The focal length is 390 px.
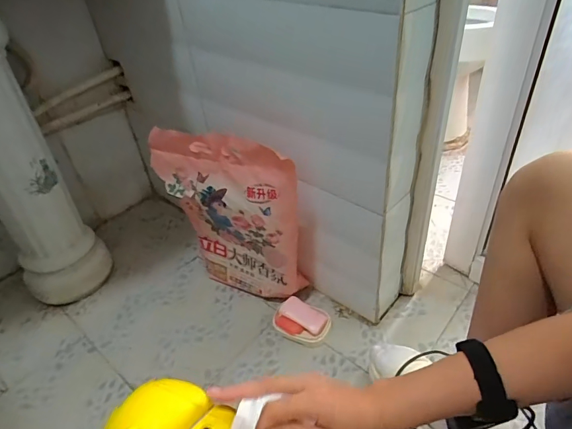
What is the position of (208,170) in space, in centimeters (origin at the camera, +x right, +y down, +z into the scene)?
(-14.3, -8.3, 74.2)

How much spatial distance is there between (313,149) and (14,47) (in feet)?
2.375

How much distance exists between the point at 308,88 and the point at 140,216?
832 mm

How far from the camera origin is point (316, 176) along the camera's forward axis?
710 mm

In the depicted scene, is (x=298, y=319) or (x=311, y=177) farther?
(x=298, y=319)

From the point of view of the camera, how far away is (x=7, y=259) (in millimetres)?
1054

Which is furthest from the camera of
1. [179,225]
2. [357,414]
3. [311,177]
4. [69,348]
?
[179,225]

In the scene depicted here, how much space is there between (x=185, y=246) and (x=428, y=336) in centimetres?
67.8

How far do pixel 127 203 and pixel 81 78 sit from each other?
1.297 ft

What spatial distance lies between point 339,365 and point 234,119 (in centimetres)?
53.8

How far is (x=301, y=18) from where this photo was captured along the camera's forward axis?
0.574m

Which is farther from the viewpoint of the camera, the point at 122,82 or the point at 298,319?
the point at 122,82

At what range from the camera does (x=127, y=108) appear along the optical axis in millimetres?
1127

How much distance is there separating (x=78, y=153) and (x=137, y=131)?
0.164 m

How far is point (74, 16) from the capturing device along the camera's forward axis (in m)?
0.946

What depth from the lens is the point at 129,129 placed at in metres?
1.175

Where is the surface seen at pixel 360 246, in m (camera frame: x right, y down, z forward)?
(0.143, 0.060, 0.737)

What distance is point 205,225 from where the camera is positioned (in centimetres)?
90.5

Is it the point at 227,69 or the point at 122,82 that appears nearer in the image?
the point at 227,69

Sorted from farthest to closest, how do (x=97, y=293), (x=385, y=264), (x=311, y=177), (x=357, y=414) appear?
1. (x=97, y=293)
2. (x=385, y=264)
3. (x=311, y=177)
4. (x=357, y=414)

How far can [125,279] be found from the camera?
3.412 feet

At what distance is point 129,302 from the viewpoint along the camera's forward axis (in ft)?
3.162

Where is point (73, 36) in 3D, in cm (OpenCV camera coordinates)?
(-49.9, -42.2, 96.2)
